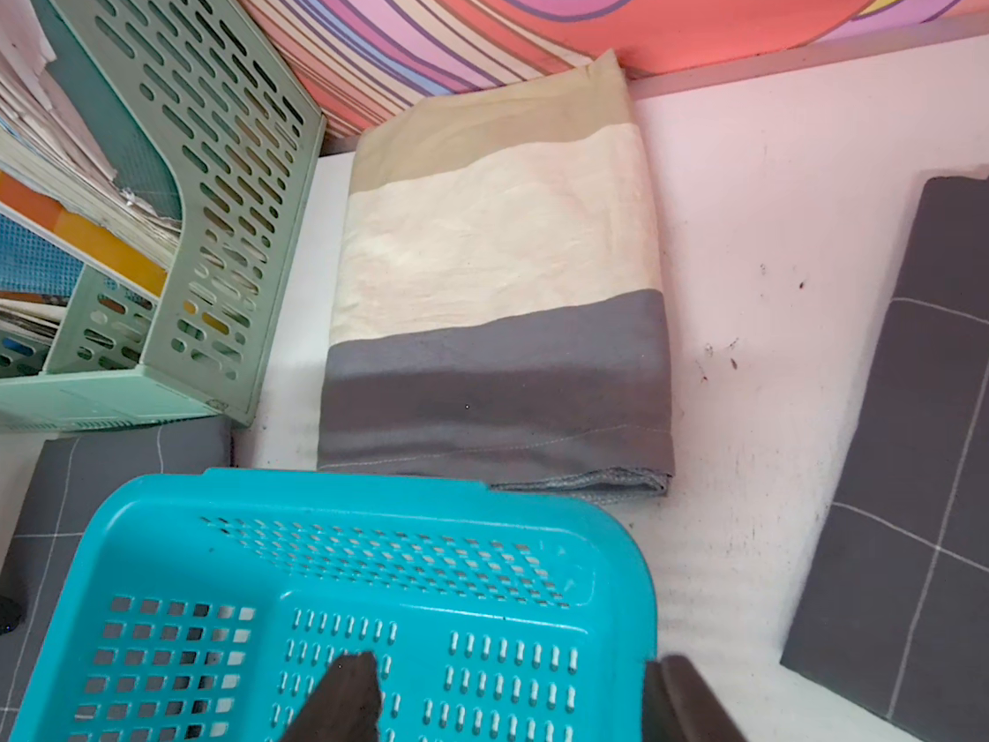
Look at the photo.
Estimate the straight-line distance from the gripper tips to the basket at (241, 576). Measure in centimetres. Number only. 28.3
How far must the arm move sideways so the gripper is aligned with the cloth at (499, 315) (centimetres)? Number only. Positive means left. +1.9
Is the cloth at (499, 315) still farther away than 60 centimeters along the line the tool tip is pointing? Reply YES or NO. NO
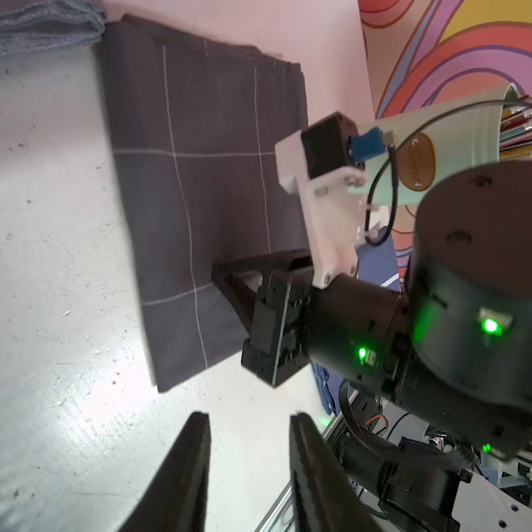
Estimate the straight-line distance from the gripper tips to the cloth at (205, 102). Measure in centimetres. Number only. 22.9
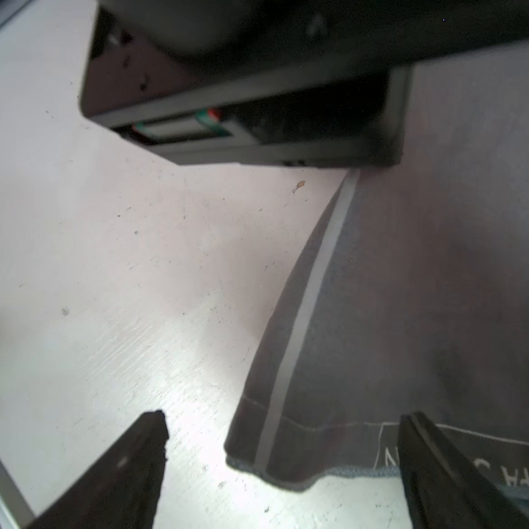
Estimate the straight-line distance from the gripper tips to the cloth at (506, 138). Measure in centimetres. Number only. 22.0
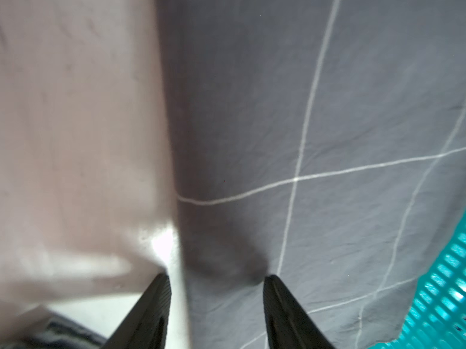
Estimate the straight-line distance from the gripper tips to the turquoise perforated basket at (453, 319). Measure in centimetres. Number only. 19.4
